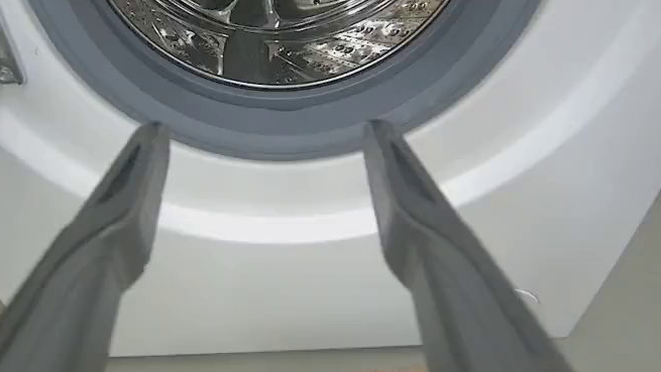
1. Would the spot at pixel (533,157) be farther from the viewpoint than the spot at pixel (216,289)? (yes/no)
no
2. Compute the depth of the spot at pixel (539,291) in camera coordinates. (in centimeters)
around 54.7 centimetres
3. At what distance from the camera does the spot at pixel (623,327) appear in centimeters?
around 66.8 centimetres
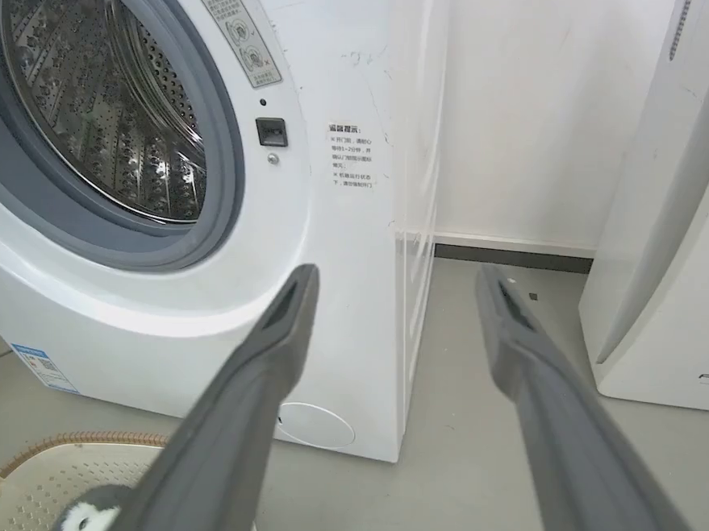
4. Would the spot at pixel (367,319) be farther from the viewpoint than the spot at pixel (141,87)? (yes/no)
no
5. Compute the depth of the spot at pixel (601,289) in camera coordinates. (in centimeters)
around 62.3 centimetres
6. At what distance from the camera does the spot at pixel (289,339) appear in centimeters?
around 8.7 centimetres
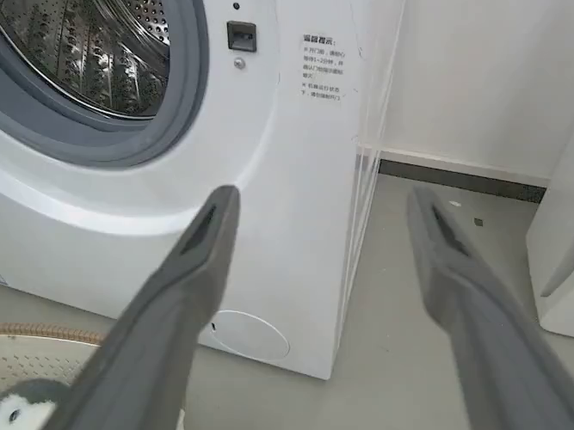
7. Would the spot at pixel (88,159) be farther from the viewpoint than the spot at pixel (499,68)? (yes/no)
no
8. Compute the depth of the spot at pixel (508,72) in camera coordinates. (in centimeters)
around 72.9 centimetres
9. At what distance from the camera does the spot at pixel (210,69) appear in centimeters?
around 34.7 centimetres
